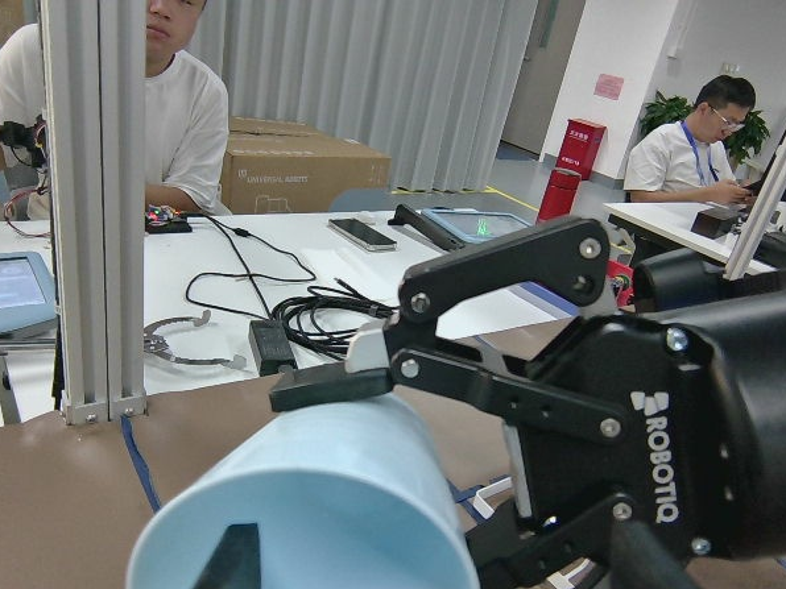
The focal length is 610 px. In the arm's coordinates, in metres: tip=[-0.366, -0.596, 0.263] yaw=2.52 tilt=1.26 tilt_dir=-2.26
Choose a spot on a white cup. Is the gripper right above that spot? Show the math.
White cup: pixel (340, 484)
Spot straight below the gripper: (442, 537)
Offset right in the picture ≈ -0.029 m
Offset up in the picture ≈ -0.012 m (measured parallel to the ground, though from here the point appears above the landing spot)
Picture right, in the arm's axes = (cos(yaw), sin(yaw)) = (cos(2.52), sin(2.52)) = (-0.813, 0.582)
Picture up, in the arm's axes = (-sin(yaw), cos(yaw)) = (-0.582, -0.813)
Move = offset right * picture right + offset up * picture up = -0.029 * (-0.813, 0.582) + (-0.012) * (-0.582, -0.813) = (0.031, -0.007) m
Goal = tip + move = (-0.366, -0.596) + (0.031, -0.007) = (-0.335, -0.603) m
Distance to move = sqrt(0.031^2 + (-0.007)^2) = 0.032 m
Lined up (within 0.02 m)? 0.032 >= 0.02, so no
